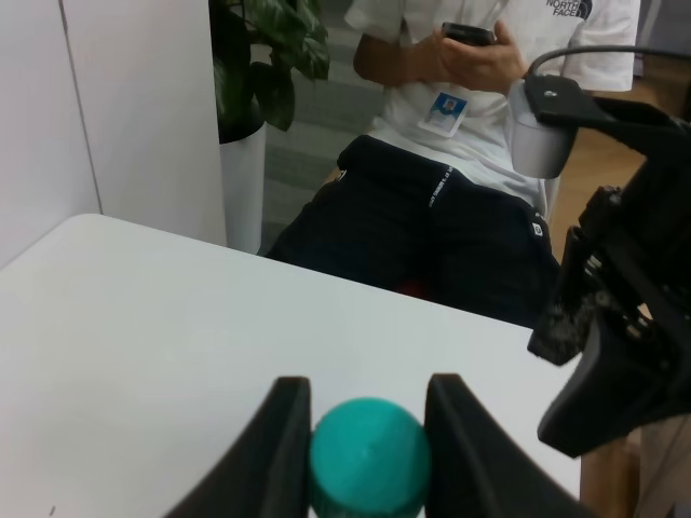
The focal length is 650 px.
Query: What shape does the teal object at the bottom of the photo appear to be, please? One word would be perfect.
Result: Round
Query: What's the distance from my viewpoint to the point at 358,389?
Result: ~55 centimeters
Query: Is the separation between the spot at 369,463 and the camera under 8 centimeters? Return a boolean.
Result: false
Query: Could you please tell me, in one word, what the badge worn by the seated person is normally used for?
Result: Identification
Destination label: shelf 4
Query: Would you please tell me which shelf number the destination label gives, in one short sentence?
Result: The label says shelf 4.
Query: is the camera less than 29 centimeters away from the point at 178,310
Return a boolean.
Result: false
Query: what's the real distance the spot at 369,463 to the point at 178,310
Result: ~53 centimeters
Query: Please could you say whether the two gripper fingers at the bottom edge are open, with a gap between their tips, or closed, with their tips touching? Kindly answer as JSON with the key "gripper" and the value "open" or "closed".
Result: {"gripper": "open"}
